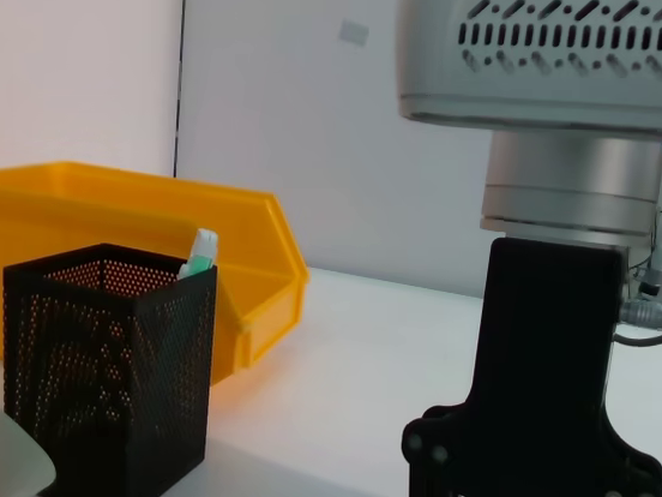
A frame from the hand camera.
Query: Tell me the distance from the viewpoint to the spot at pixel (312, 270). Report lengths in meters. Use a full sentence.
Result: The estimated depth of the spot at pixel (312, 270) from the camera is 0.826 m.
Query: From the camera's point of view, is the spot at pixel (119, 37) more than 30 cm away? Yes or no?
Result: Yes
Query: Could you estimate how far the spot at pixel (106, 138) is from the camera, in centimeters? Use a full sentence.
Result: The distance between the lens and the spot at pixel (106, 138) is 74.6 cm.
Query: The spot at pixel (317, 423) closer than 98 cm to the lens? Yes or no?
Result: Yes
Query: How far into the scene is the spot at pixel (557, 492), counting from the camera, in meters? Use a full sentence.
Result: In this image, the depth of the spot at pixel (557, 492) is roughly 0.230 m.
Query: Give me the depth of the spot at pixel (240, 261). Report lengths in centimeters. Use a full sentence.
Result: In camera coordinates, the spot at pixel (240, 261) has a depth of 56.2 cm.
